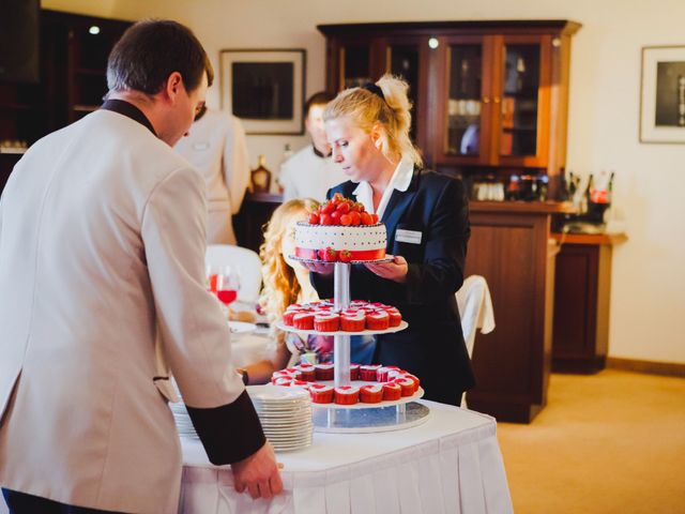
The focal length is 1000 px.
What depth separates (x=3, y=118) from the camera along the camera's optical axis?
6996 millimetres

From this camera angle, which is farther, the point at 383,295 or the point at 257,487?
the point at 383,295

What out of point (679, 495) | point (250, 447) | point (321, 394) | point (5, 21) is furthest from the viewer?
point (5, 21)

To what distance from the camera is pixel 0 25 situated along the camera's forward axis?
6262 mm

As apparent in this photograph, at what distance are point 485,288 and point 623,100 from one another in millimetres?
3470

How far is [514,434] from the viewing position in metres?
4.92

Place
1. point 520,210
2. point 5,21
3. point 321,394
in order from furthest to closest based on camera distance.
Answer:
point 5,21 → point 520,210 → point 321,394

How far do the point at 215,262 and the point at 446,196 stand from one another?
2255mm

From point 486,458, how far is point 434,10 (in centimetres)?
525

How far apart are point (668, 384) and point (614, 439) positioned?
149 centimetres

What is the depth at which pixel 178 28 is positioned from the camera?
1.63 metres

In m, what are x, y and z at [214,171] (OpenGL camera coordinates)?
(-0.71, 0.47, -5.56)

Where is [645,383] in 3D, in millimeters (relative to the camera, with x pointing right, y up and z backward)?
(1889, -790, -6207)

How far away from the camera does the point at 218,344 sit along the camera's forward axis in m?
1.61

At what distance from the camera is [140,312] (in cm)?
157

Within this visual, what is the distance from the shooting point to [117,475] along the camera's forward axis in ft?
5.11

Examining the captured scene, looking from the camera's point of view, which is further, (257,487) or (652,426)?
(652,426)

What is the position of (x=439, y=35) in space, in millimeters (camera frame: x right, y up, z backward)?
(641, 1462, -6594)

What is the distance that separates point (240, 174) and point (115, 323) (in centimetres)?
417

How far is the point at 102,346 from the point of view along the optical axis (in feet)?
5.03

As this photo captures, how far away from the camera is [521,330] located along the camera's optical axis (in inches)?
201

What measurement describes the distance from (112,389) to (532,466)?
10.5 feet
